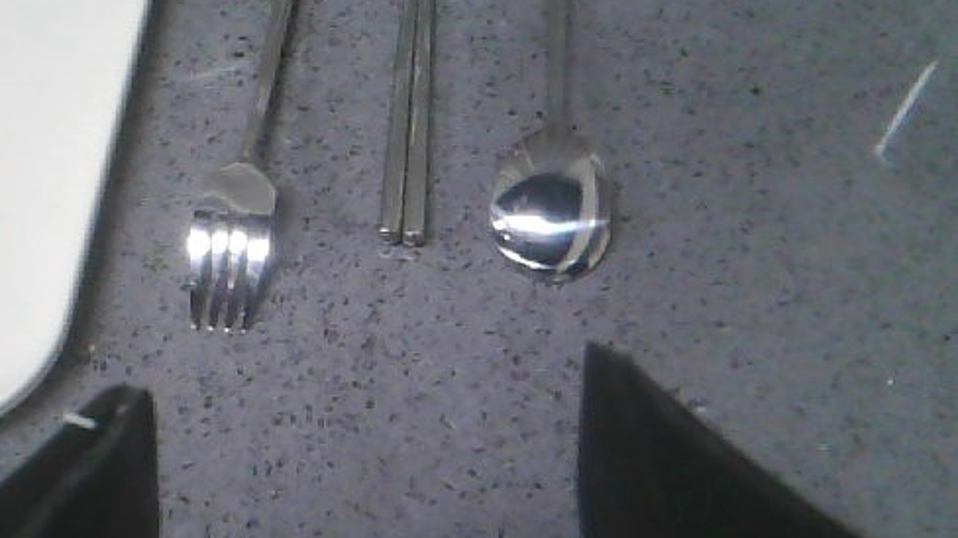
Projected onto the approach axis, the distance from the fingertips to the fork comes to 0.171 meters.
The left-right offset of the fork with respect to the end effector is 0.041 meters to the left.
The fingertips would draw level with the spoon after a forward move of 0.177 meters.
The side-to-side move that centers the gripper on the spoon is 0.055 meters to the right.
